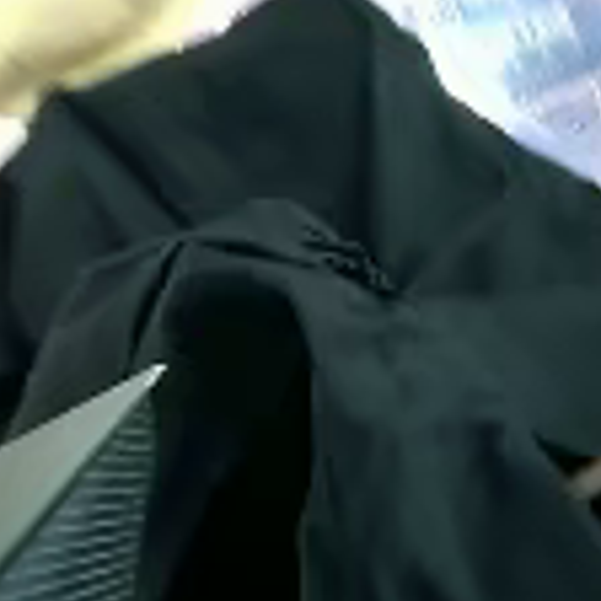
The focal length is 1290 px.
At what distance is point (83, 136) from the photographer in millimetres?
615

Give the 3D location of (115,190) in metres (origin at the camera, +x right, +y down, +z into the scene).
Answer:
(-0.086, -0.052, 0.606)

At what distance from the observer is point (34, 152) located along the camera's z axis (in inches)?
24.14

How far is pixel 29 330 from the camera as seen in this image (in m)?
0.590

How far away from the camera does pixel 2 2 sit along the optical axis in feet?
2.044

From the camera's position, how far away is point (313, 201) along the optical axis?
1.973 ft

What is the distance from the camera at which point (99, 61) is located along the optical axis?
65.4cm

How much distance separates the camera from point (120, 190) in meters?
0.607

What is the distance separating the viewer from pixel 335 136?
60.9cm

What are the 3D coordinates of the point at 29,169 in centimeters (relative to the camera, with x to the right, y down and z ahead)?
(-12.7, -6.2, 61.1)

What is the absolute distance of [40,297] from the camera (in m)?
0.593
